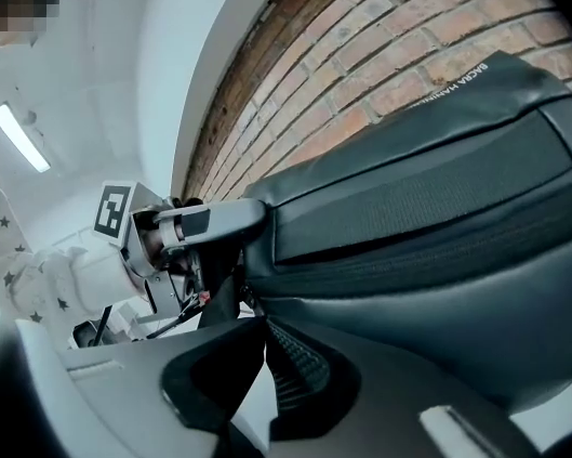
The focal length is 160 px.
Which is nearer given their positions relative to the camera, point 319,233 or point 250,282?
point 319,233

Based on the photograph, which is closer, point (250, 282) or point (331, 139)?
point (250, 282)

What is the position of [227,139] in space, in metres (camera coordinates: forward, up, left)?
(0.574, 0.357, 0.224)

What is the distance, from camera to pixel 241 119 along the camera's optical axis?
0.487 meters

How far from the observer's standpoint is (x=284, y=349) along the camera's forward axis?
8.3 cm

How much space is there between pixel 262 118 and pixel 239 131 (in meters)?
0.125

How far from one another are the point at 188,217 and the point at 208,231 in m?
0.021

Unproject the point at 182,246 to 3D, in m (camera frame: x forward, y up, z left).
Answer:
(0.132, -0.015, 0.095)

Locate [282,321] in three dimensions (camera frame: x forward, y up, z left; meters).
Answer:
(0.097, -0.060, 0.001)

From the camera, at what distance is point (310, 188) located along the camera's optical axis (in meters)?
0.127

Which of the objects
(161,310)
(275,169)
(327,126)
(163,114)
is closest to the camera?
(161,310)

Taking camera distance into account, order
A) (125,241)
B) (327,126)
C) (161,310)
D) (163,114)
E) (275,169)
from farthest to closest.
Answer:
(163,114) → (275,169) → (327,126) → (161,310) → (125,241)

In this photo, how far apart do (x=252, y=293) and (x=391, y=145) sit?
0.531ft

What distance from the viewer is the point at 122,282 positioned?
12.0 centimetres

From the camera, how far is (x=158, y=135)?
76.7 centimetres

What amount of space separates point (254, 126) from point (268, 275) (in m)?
0.497

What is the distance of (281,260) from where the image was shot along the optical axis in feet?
0.427

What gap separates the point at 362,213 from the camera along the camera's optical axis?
9.3cm

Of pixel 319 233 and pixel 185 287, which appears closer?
pixel 319 233

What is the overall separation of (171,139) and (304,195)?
857 millimetres

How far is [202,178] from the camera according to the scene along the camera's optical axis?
859 millimetres

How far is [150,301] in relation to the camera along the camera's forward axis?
129 mm

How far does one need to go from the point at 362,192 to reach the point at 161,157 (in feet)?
4.120
